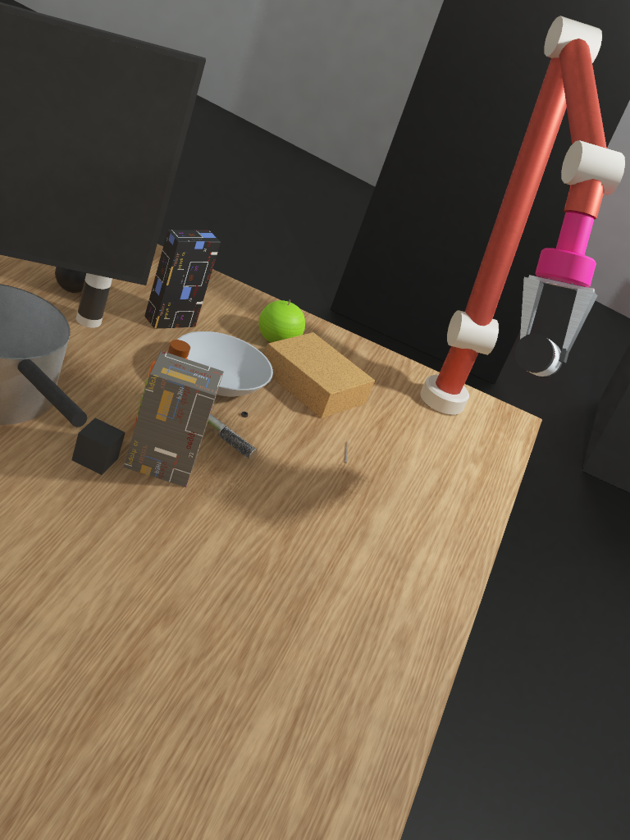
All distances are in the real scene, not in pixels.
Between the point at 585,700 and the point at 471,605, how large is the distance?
43.58 inches

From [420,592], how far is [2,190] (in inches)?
33.58

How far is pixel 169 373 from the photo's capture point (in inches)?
62.29

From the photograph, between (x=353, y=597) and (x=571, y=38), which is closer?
(x=353, y=597)

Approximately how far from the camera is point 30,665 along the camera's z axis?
130.9cm

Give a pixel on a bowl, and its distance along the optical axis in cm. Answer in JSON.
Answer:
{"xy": [231, 359], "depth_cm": 195.9}

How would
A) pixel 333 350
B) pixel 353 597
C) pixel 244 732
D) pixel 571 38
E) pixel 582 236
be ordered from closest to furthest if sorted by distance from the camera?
pixel 244 732
pixel 353 597
pixel 582 236
pixel 571 38
pixel 333 350

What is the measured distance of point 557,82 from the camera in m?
1.853

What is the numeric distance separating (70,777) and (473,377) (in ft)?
8.759

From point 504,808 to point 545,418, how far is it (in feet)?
5.254

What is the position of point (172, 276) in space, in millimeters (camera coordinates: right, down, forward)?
(-238, -239, 1939)

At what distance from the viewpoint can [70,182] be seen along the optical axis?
1.738m

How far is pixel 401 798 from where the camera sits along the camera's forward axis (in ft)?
4.330

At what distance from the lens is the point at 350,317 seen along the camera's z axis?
148.43 inches

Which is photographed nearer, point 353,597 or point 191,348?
point 353,597

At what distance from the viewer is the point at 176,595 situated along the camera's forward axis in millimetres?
1475

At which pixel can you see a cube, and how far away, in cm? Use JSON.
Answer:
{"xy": [98, 446], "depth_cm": 160.4}

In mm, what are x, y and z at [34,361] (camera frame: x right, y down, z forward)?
(-387, -81, 1604)

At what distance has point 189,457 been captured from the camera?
1632 millimetres
